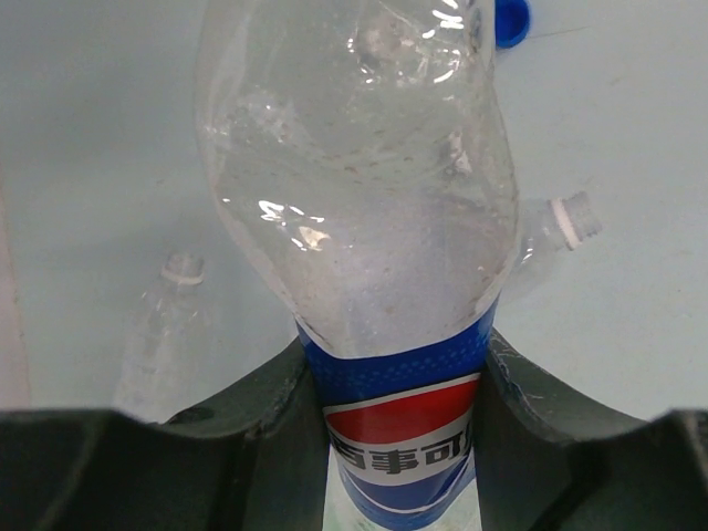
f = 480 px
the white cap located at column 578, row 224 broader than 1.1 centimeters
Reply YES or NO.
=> YES.
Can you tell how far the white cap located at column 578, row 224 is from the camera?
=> Depth: 28 centimeters.
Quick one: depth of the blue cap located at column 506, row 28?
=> Maybe 31 centimeters.
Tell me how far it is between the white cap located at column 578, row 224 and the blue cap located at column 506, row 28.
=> Best guess: 14 centimeters.
